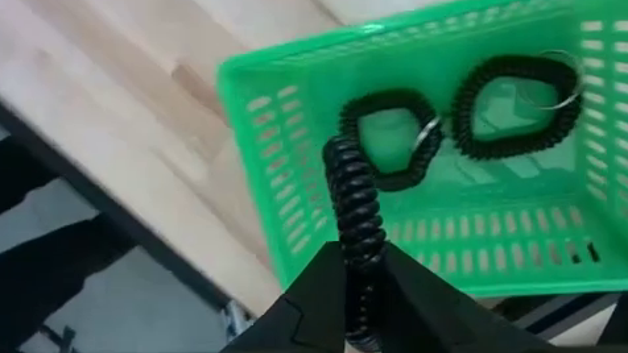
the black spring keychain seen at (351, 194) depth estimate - 99 mm
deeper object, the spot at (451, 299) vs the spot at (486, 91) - the spot at (486, 91)
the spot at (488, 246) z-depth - 189 mm
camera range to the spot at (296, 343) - 60 mm
